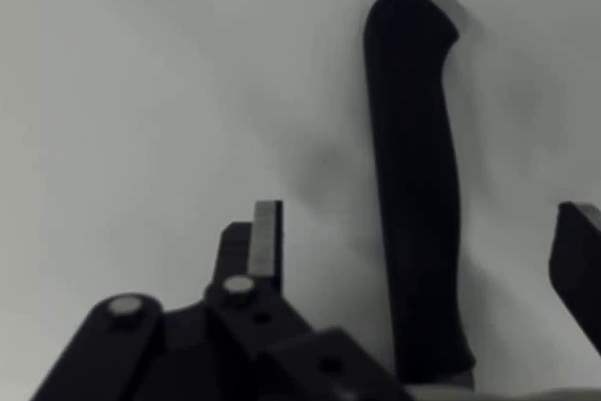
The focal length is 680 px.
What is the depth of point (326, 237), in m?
0.18
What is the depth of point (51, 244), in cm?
18.9
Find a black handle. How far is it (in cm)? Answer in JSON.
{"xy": [412, 34], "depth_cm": 17.4}
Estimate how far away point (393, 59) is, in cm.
17.4
